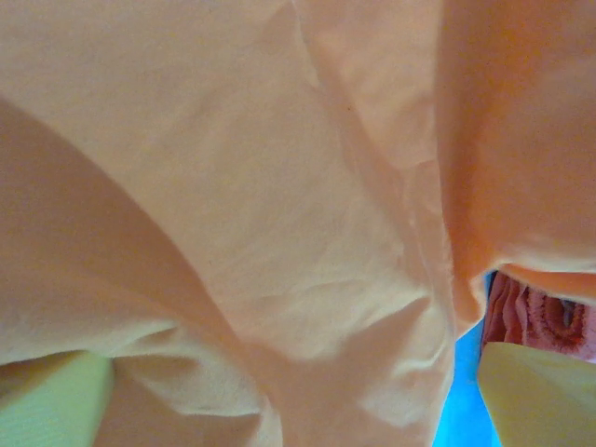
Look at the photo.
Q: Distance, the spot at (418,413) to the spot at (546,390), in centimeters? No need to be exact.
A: Roughly 9 cm.
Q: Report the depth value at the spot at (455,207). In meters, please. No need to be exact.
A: The camera is 0.17 m from the spot at (455,207).
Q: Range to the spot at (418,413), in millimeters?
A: 149 mm from the camera.
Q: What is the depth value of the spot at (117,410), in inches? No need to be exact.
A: Estimated at 4 in.
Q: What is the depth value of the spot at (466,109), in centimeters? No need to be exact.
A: 17 cm from the camera.
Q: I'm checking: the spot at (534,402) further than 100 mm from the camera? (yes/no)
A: no
